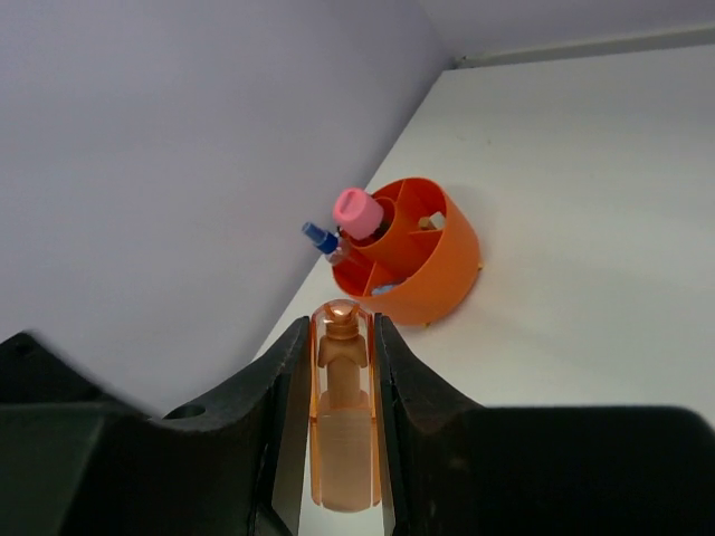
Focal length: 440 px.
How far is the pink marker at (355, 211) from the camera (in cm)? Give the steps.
Actual size ≈ 5.7 cm
Endpoints: (339, 195), (380, 236)
Apparent size = √((380 − 339)² + (236 − 195)²) = 58 px
Distance from the camera = focal length × actual size ÷ apparent size = 440 × 5.7 ÷ 58 = 43.2 cm
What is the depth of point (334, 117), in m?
0.652
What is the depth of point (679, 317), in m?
0.337
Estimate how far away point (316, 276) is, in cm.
66.6
